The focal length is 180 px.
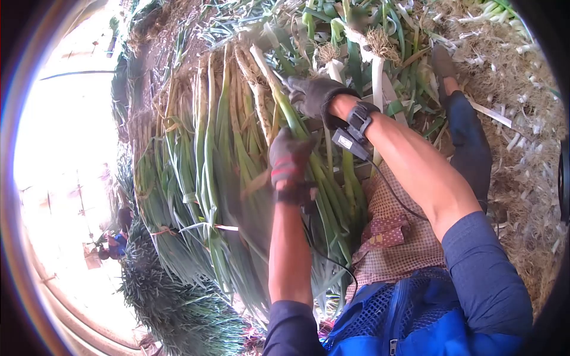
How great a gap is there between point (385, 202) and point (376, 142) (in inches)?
6.89

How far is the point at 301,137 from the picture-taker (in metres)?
0.41

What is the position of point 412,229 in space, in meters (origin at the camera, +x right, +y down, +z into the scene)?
(0.248, 0.106, 0.326)

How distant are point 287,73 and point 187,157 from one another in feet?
1.33

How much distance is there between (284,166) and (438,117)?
65.1 cm

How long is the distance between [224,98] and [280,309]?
1.734 ft

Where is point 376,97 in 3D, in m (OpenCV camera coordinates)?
(0.158, -0.165, 0.311)

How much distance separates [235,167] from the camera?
46.0 cm

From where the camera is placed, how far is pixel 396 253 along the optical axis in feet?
1.08

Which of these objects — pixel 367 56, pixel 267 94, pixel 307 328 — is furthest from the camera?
pixel 267 94

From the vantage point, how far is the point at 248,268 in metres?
0.48

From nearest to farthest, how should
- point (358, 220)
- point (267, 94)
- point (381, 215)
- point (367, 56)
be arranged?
1. point (367, 56)
2. point (381, 215)
3. point (267, 94)
4. point (358, 220)

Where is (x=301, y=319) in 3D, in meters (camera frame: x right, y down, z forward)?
(0.007, 0.222, 0.227)

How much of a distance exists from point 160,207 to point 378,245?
84.3cm

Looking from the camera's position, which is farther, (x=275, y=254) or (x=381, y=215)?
(x=381, y=215)

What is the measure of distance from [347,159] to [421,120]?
433 mm

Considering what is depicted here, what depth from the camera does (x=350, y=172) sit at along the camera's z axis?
0.45 meters

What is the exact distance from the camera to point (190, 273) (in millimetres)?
746

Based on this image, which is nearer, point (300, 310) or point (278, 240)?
point (300, 310)

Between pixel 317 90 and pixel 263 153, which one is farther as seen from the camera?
pixel 263 153

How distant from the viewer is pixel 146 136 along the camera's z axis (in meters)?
0.62

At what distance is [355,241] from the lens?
49.2cm

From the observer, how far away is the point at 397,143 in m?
0.21
